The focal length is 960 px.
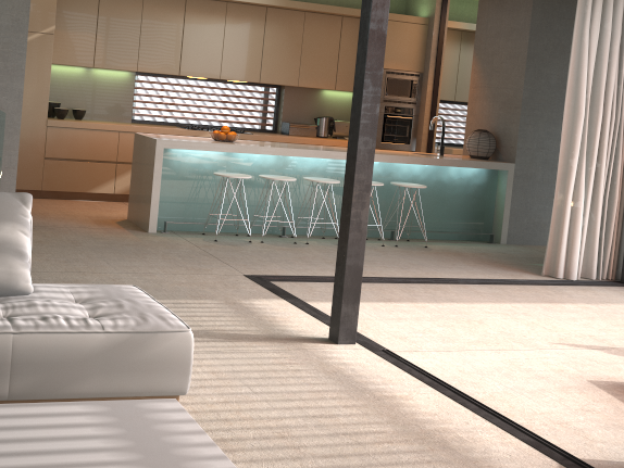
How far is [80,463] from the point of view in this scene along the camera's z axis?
3.07 m

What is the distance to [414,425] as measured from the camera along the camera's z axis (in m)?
4.59

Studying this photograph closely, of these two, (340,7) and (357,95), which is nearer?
(357,95)

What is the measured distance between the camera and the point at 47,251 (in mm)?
7679

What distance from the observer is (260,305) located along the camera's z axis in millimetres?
6625

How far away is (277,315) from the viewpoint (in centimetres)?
640

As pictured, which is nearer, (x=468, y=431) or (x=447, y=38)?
(x=468, y=431)

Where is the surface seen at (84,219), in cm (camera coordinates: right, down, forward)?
(-227, -13, 948)

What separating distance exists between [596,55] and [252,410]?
18.9ft

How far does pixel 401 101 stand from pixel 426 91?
1.12 ft

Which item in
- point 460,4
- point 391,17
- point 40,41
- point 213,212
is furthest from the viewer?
point 460,4

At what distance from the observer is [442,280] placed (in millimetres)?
8295

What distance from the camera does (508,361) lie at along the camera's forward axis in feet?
19.7

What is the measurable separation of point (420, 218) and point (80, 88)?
431 cm

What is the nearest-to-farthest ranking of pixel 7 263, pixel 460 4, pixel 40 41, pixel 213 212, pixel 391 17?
pixel 7 263, pixel 213 212, pixel 40 41, pixel 391 17, pixel 460 4

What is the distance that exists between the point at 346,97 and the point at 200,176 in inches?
152

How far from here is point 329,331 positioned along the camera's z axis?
5.94 m

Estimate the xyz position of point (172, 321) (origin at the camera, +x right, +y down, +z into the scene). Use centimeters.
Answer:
(-62, 39, 431)

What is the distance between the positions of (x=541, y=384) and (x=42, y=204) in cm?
633

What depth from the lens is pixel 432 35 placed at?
1230 centimetres

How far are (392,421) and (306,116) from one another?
8.30 meters

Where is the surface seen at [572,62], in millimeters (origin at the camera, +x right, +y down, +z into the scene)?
(2343, -1557, 8812)
